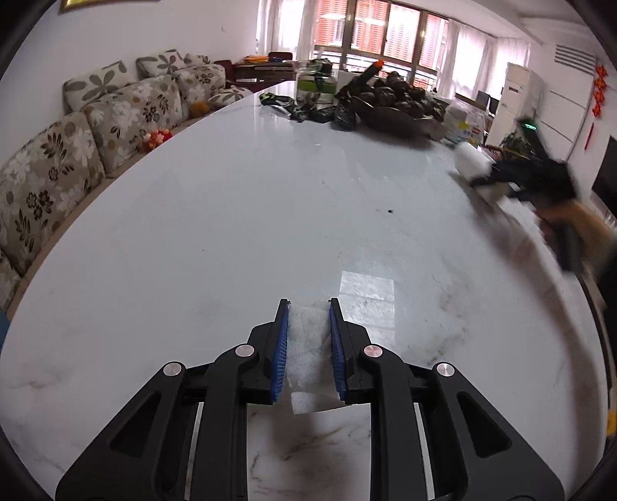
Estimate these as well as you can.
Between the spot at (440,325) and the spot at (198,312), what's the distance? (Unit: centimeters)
18.0 cm
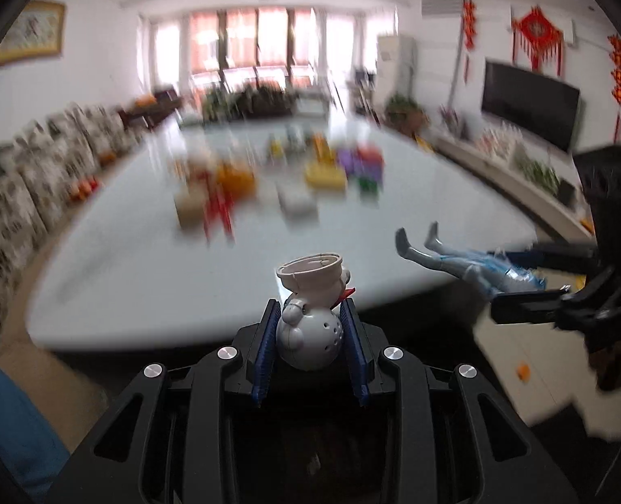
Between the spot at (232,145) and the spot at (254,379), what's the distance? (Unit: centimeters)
58.7 cm
